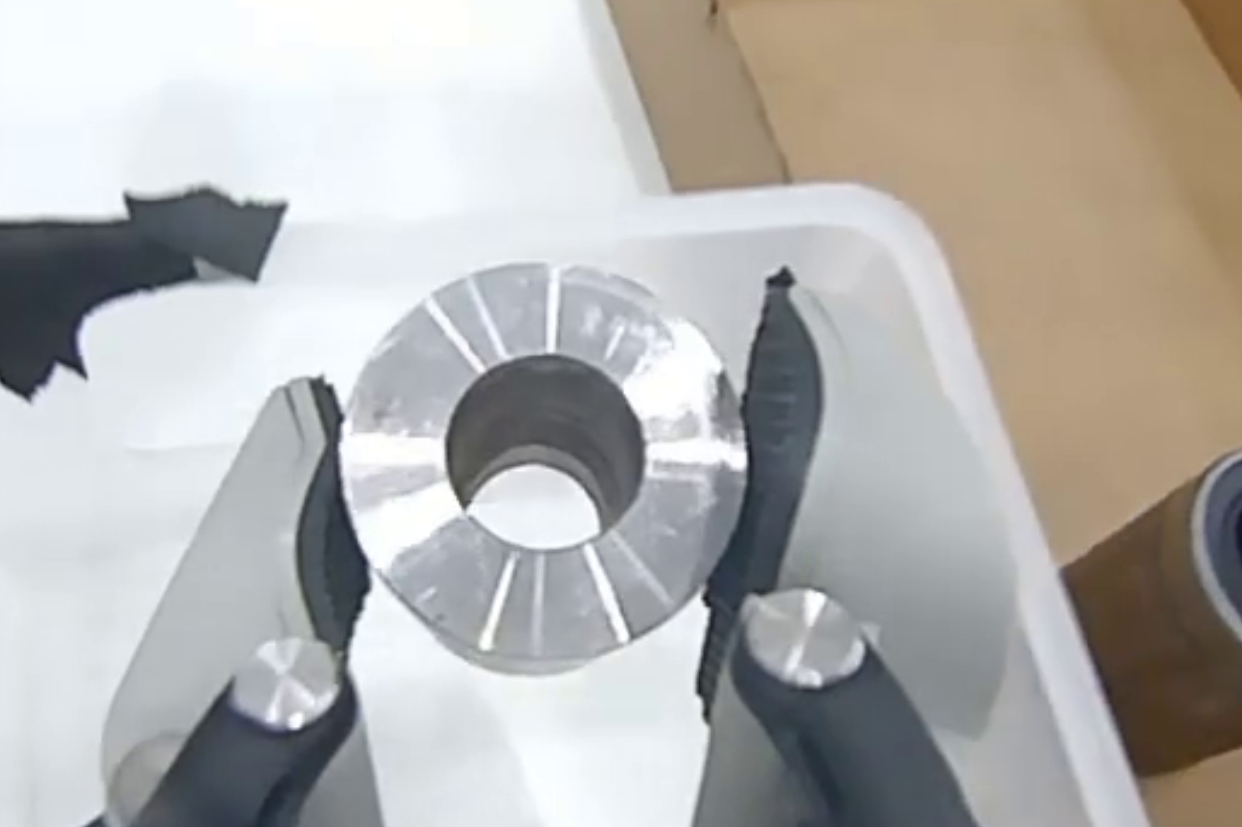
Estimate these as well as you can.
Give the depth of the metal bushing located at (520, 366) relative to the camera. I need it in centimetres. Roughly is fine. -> ~12 centimetres
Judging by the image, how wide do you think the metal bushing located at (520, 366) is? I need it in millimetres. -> ~39 millimetres
